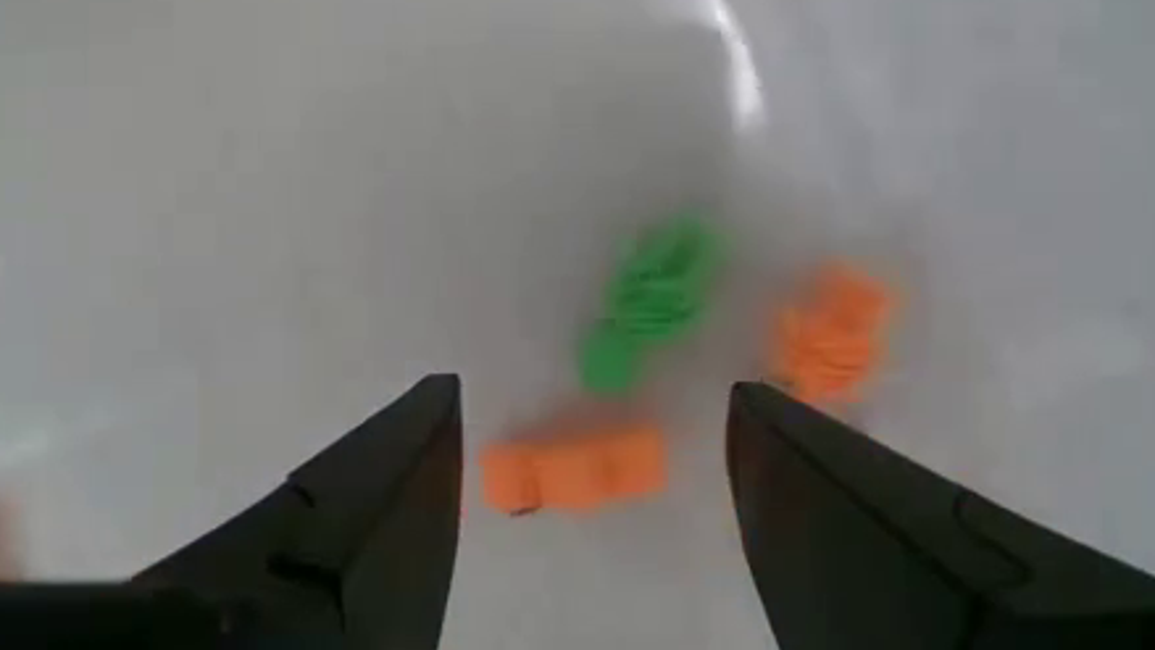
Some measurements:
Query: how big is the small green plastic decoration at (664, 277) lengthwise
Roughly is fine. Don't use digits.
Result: Four centimetres
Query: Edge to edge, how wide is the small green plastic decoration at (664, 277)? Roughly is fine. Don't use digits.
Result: Two centimetres
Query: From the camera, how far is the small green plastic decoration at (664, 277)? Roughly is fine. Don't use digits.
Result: Sixteen centimetres
